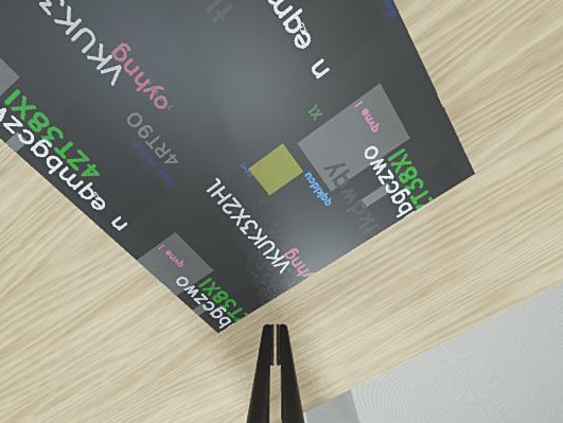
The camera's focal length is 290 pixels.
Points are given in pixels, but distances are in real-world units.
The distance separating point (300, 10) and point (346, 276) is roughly 7.9 inches.
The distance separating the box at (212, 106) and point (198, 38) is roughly 1.4 inches.
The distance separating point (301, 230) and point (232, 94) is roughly 4.0 inches.
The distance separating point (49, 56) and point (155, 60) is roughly 2.3 inches.
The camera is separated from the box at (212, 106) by 6.8 inches.
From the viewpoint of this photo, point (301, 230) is 8.3 inches away.
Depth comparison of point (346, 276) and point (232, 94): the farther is point (346, 276).
